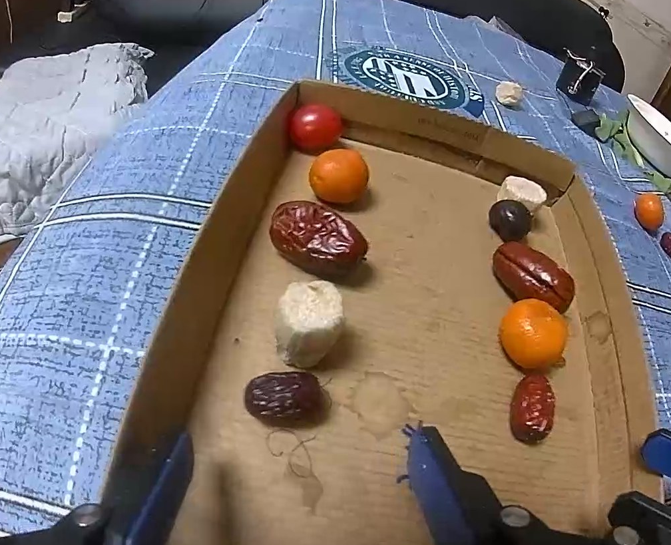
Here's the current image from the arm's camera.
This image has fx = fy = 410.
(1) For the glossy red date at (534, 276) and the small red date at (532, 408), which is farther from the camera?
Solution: The glossy red date
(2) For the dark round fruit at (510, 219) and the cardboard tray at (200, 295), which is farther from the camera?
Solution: The dark round fruit
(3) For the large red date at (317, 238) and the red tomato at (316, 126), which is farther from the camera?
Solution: The red tomato
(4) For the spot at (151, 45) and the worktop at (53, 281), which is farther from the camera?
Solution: The spot at (151, 45)
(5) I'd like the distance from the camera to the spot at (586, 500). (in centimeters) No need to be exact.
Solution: 14 cm
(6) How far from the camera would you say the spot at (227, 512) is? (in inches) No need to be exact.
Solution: 5 in
